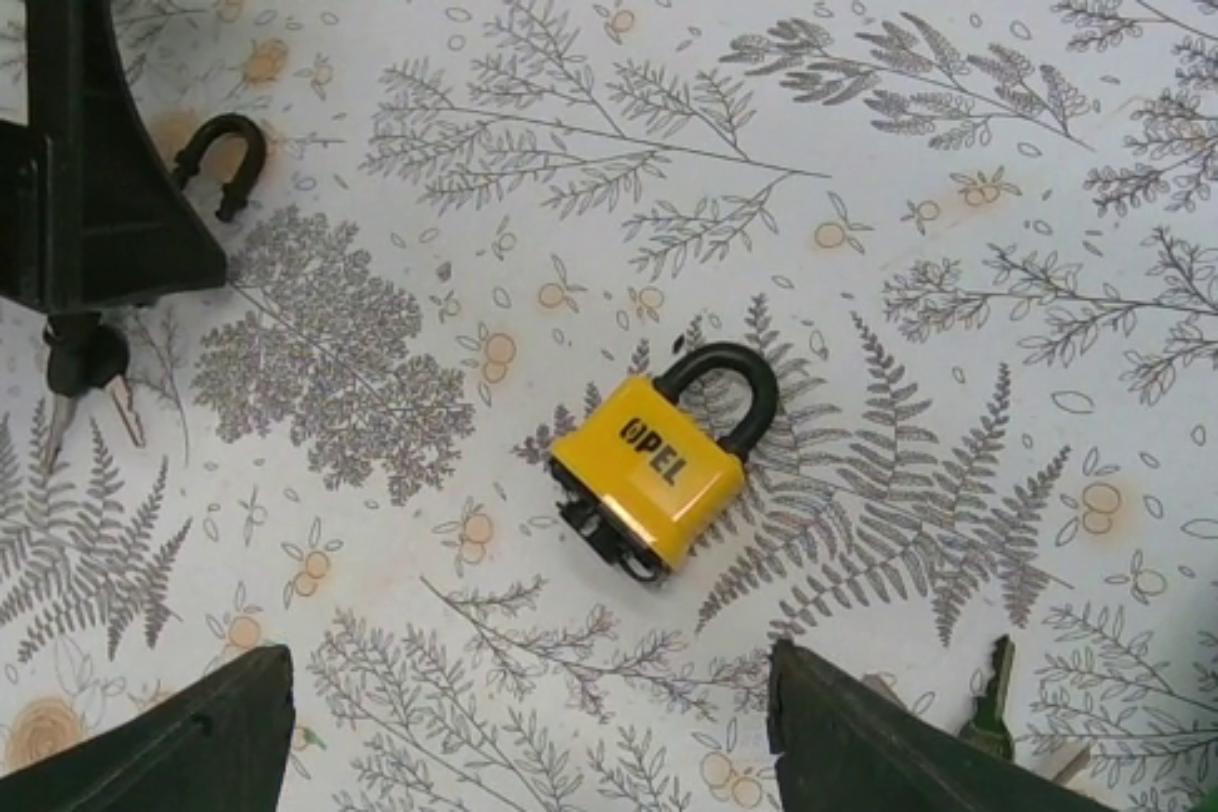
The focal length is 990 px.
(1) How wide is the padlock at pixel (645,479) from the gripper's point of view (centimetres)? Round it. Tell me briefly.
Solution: The padlock at pixel (645,479) is roughly 4 cm across.
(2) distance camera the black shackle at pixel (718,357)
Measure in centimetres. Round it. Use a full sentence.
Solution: The camera is separated from the black shackle at pixel (718,357) by 28 cm.
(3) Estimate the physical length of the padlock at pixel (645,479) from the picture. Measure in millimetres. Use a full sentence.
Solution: The true length of the padlock at pixel (645,479), not its pixel size, is 72 mm.
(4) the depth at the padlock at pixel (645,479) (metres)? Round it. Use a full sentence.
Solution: The camera sees the padlock at pixel (645,479) at a depth of 0.27 m.
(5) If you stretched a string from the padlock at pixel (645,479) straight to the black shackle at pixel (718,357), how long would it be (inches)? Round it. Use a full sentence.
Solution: The actual distance between the padlock at pixel (645,479) and the black shackle at pixel (718,357) is close to 2 in.
